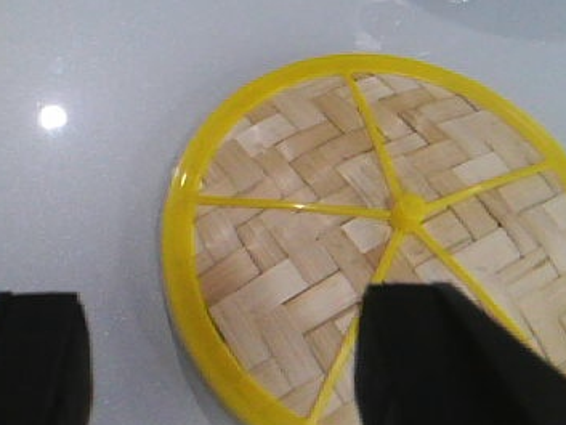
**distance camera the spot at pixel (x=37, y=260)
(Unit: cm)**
Around 37.4 cm

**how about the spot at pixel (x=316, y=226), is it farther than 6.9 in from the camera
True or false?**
True

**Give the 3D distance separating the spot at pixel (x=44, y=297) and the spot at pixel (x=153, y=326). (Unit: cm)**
Around 27.2 cm

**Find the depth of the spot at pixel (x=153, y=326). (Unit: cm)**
Around 37.1 cm

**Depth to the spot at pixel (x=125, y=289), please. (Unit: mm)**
Around 376 mm

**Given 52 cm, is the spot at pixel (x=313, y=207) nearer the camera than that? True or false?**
True

